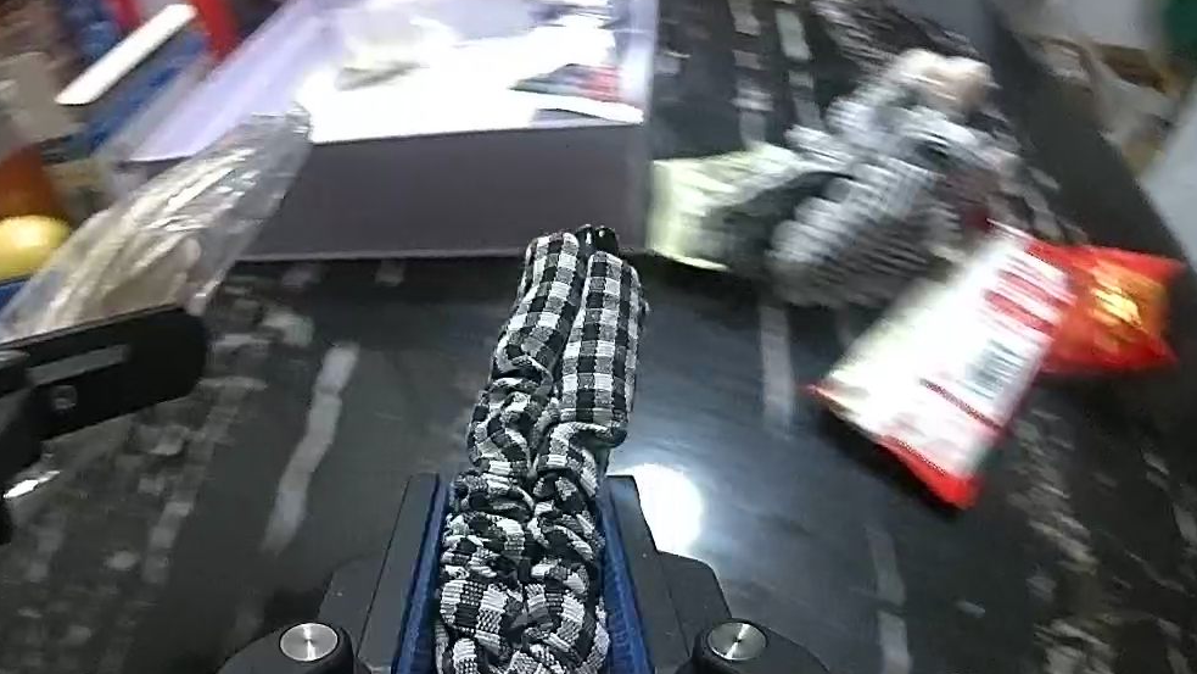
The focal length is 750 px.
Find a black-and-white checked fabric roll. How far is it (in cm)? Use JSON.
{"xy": [520, 575], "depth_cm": 10.2}
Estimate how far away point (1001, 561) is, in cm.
17.2
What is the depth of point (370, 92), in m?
0.435
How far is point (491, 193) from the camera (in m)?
0.285
